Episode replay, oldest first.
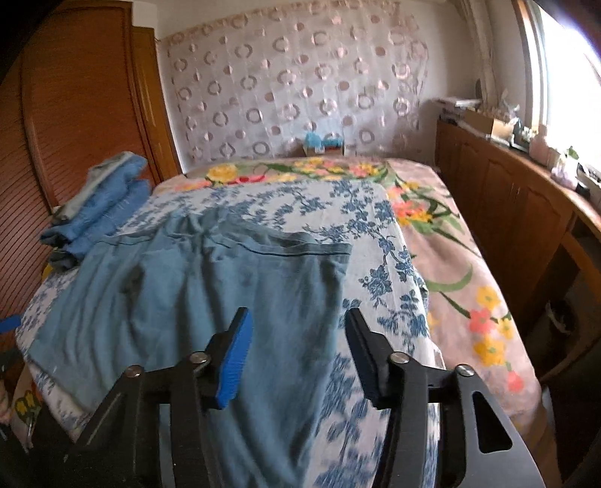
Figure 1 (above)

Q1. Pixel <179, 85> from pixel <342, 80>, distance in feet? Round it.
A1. About 5 ft.

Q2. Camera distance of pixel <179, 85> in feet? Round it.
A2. About 5 ft.

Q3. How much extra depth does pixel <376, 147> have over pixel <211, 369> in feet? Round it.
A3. About 6 ft.

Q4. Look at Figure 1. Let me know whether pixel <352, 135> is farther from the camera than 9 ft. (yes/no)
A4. No.

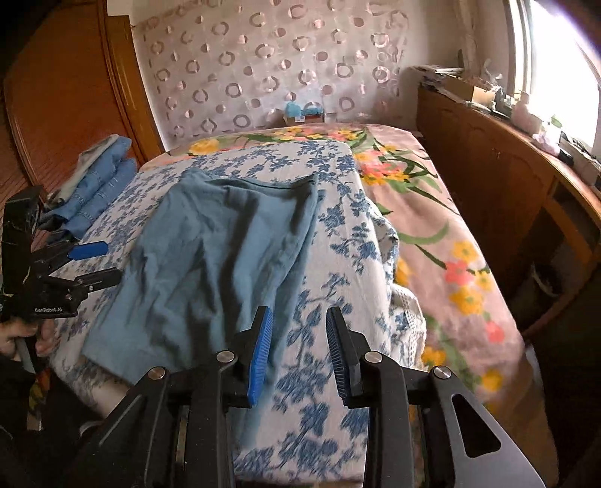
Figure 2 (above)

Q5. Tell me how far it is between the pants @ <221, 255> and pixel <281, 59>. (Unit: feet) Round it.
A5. About 7 ft.

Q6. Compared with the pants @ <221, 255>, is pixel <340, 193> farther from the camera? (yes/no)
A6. Yes.

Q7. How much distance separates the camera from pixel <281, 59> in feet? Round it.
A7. About 5 ft.

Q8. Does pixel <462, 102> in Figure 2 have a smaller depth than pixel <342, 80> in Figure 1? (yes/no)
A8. Yes.

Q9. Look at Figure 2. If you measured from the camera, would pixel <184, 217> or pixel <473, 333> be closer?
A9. Pixel <184, 217>.

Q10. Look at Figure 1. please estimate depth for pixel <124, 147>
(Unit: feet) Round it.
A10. About 3 ft.

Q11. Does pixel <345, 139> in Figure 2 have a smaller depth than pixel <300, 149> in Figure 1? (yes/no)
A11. Yes.

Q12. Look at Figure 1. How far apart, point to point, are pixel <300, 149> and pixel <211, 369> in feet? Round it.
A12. About 7 ft.

